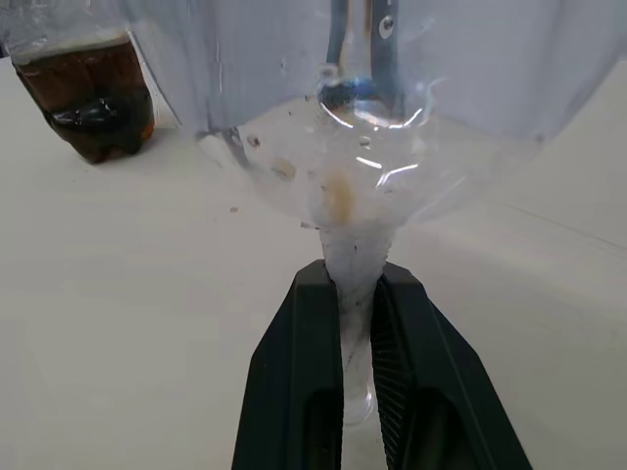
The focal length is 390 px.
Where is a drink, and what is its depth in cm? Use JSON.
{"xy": [90, 93], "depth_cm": 24.5}
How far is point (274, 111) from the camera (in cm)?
10.6
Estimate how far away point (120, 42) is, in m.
0.24
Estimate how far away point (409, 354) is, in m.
0.06
